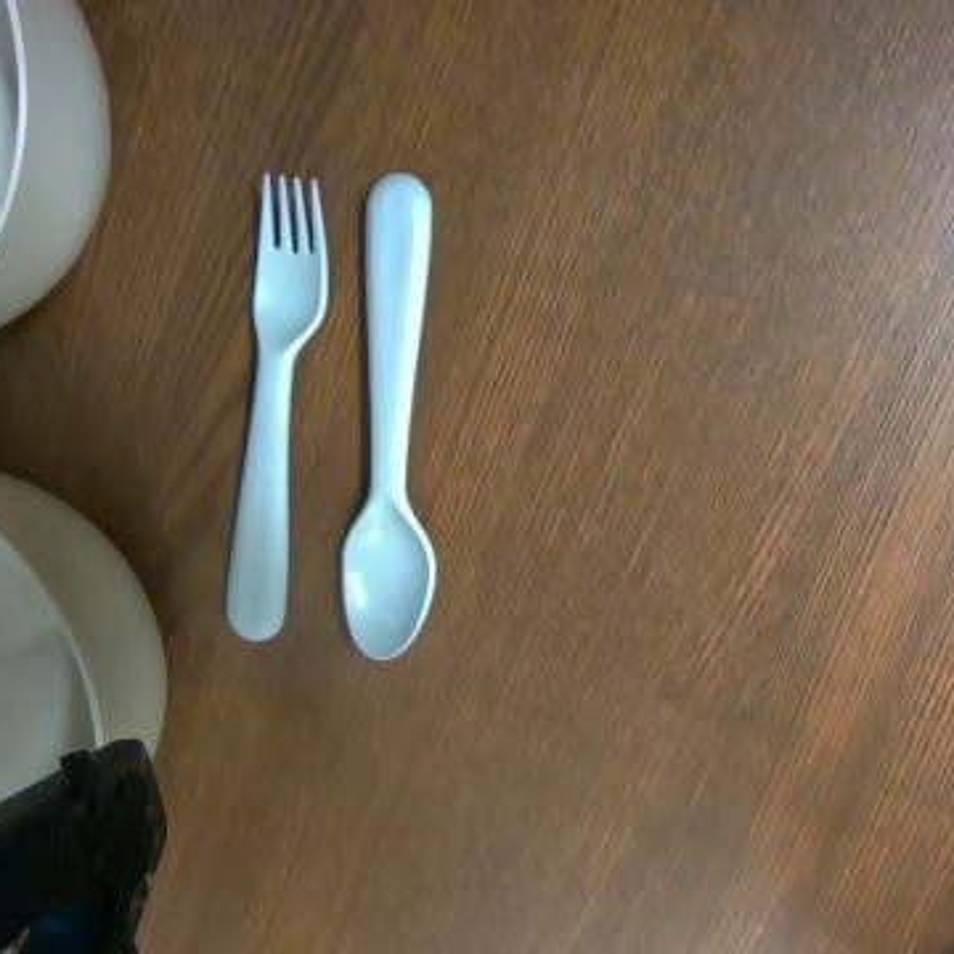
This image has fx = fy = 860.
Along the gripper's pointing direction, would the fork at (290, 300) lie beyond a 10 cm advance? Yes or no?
Yes.
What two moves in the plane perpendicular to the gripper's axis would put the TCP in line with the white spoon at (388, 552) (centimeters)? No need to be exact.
Left: 6 cm / down: 8 cm.
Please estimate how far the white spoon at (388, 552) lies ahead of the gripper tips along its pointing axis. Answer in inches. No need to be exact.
Approx. 7 in.
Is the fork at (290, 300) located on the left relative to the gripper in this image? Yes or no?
Yes.
